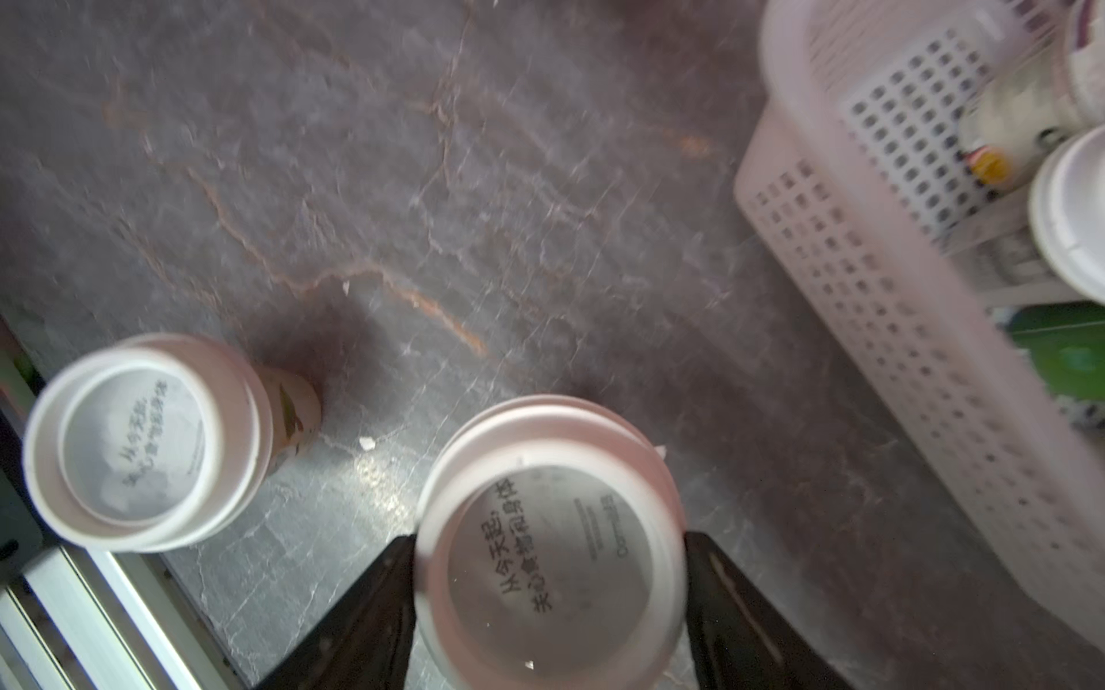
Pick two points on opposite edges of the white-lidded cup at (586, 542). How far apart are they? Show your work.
Actual size: about 6.1 cm
Edges: (416, 542), (683, 542)
Size in pixels = 683 - 416 = 267 px
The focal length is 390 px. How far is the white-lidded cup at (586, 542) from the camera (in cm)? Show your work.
Distance = focal length * actual size / size in pixels = 390 * 6.1 / 267 = 8.9 cm
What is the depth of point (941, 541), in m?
0.219
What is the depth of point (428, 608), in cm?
8.6
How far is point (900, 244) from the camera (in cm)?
11.9
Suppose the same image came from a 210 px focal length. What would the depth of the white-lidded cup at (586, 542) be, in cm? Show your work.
Distance = focal length * actual size / size in pixels = 210 * 6.1 / 267 = 4.8 cm
